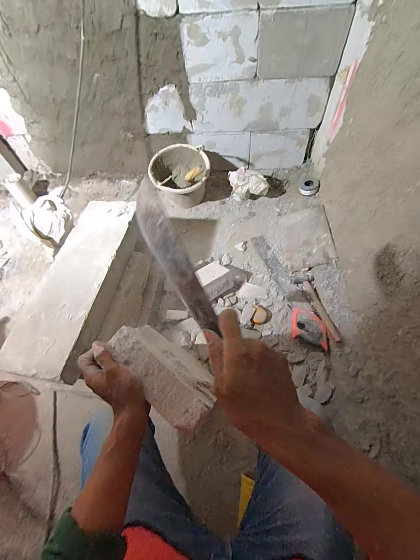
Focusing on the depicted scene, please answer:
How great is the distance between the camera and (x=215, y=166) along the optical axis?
4.405 ft

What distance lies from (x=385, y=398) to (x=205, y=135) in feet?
4.080

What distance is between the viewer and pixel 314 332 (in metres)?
0.917

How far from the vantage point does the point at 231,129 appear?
1.218 meters

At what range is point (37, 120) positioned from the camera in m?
1.219

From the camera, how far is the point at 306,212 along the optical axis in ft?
3.916

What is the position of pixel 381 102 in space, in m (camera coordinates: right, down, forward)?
(0.472, -0.491, 0.719)

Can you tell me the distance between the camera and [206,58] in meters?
1.003

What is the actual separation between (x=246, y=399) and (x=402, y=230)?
0.626m

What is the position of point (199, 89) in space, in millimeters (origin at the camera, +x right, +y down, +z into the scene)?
(-44, -796, 1088)

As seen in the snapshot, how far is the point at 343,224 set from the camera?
0.980m

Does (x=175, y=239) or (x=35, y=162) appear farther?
(x=35, y=162)

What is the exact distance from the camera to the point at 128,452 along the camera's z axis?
37.3 cm

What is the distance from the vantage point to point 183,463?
0.760 metres

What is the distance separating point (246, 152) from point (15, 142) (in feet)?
3.737

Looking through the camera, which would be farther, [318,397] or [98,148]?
[98,148]

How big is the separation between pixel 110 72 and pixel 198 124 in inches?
15.78

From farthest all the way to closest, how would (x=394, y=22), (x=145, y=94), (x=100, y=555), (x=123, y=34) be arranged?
1. (x=145, y=94)
2. (x=123, y=34)
3. (x=394, y=22)
4. (x=100, y=555)

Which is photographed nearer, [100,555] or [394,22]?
[100,555]

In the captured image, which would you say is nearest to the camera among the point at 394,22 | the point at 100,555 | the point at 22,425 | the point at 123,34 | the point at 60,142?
the point at 100,555

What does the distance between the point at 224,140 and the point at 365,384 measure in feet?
3.826

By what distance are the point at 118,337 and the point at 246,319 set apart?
1.879ft

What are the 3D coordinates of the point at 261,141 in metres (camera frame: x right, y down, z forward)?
(0.249, -0.674, 1.263)
